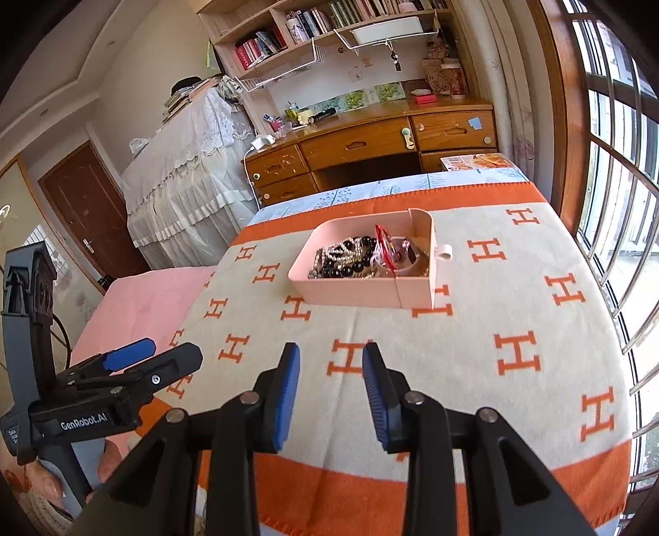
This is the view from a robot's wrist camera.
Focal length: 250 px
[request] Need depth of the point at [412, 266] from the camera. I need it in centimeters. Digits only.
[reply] 28.5
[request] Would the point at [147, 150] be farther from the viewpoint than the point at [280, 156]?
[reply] yes
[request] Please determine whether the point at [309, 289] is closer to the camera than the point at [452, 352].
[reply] no
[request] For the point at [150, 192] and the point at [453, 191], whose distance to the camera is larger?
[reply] point at [150, 192]
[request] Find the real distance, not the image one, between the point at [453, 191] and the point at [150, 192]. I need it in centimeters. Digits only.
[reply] 196.8
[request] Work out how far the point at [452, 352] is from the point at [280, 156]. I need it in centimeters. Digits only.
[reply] 112.2
